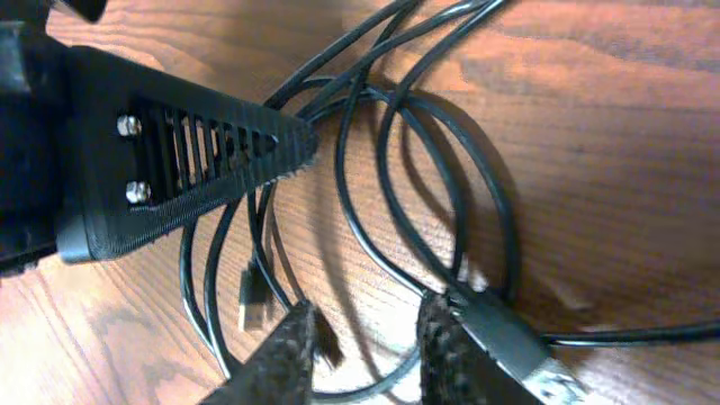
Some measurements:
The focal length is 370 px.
3D distance between the surface at [425, 80] and the surface at [254, 251] - 122 millimeters
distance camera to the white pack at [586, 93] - not in frame
